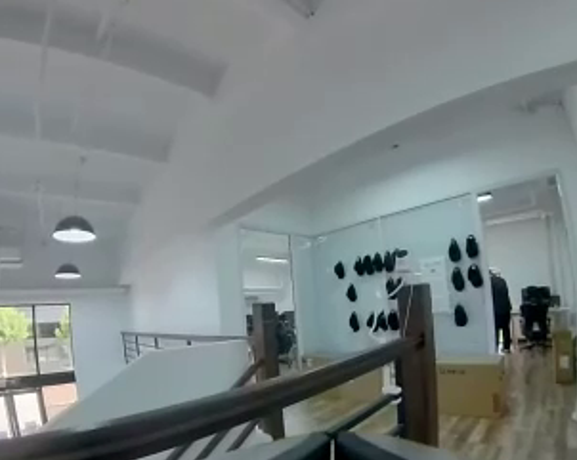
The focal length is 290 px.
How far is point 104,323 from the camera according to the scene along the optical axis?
5606 millimetres

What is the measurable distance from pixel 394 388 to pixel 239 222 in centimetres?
294.9

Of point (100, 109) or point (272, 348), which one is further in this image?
point (100, 109)

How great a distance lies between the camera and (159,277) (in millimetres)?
4468

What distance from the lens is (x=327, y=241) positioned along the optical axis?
4205 millimetres

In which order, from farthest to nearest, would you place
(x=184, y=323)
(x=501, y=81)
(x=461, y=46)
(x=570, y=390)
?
(x=184, y=323), (x=570, y=390), (x=461, y=46), (x=501, y=81)

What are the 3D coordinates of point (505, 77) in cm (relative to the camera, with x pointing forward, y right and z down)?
(108.1, 95.2, -75.8)

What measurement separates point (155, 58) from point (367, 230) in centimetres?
311.5

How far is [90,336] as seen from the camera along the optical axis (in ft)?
17.53

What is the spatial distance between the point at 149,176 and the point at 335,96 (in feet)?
12.07

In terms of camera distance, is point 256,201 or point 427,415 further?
point 256,201

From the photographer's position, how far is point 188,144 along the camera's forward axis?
11.765ft

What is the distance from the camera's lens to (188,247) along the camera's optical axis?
3.74 m

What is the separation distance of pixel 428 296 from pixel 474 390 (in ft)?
5.33

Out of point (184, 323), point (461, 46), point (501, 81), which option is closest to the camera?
point (501, 81)

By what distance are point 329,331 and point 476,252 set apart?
2.25 meters

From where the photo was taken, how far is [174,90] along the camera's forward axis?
3164 millimetres

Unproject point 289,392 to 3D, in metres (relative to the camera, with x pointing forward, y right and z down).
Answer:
(0.650, -0.005, 0.406)

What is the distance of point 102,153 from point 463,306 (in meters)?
4.84

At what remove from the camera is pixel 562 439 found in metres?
1.16

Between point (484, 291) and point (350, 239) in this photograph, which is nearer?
point (484, 291)

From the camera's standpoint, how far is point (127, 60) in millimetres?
2543

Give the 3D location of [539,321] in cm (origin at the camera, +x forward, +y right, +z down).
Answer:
(365.6, 428.4, 138.6)
